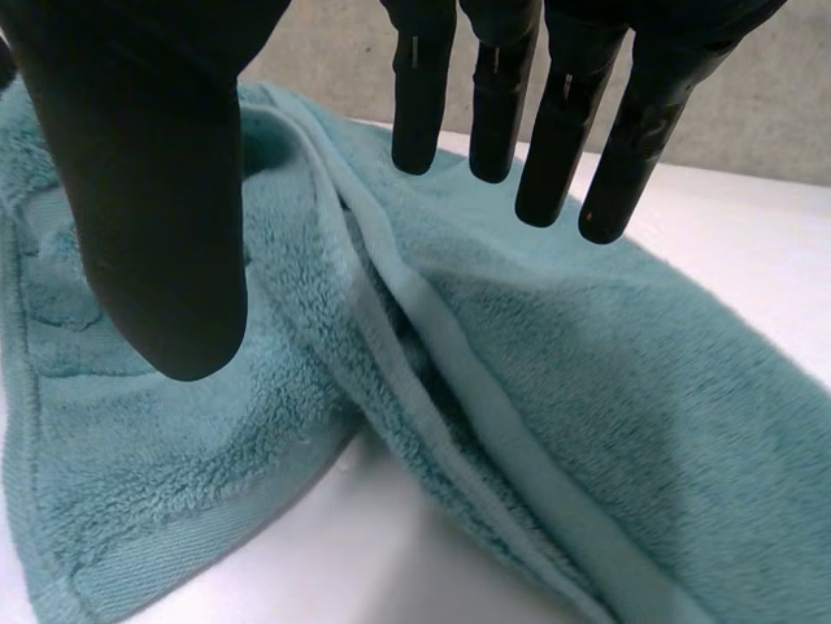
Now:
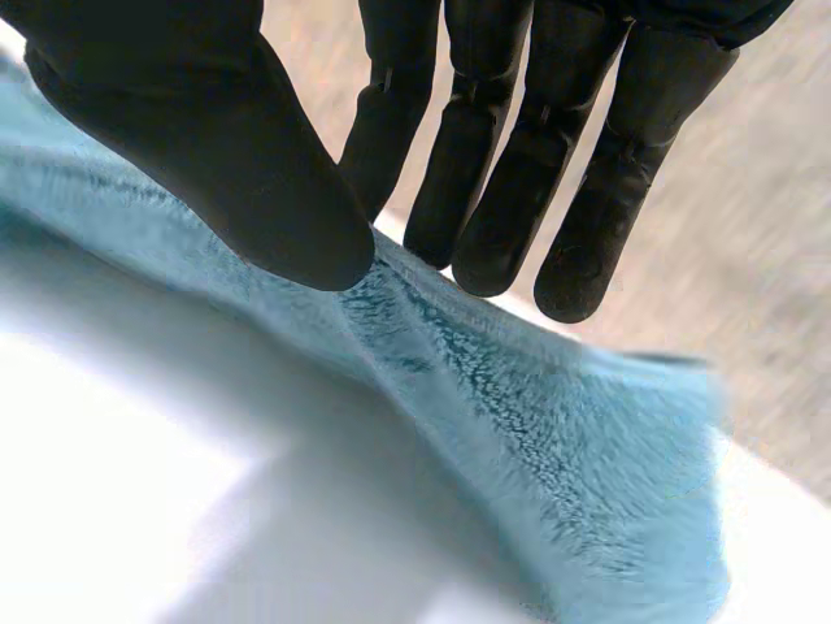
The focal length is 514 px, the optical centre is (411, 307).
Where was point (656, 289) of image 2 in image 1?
[753, 57]
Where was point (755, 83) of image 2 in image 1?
out of view
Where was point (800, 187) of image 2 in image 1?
out of view
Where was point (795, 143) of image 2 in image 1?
out of view
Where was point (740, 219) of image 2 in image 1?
out of view
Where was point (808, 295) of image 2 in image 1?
out of view
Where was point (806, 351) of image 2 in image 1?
out of view
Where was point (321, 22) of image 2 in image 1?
out of view
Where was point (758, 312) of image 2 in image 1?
out of view
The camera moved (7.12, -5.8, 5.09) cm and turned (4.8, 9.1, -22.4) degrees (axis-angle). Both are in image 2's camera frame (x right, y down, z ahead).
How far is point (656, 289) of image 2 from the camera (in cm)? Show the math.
In image 1: (753, 57)
Lens distortion: small
Without the rotation = (753, 57) rotated by (-4.8, -9.1, 22.4) degrees = (692, 243)
Shift in y = 243 - 289 = -46 px
Pixels from centre = 243 - 307 = -64 px
Depth = (focal length * move down - pixels from centre * move ahead) / shift = (514 * (-5.8) - (-64) * 5.09) / (-46) = (-2981.2 - (-325.76)) / (-46) = -2655.44 / (-46) = 57.7 cm
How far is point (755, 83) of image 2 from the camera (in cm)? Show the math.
In image 1: out of view, so can't triangulate
Depth by eye ≈ 50.5 cm
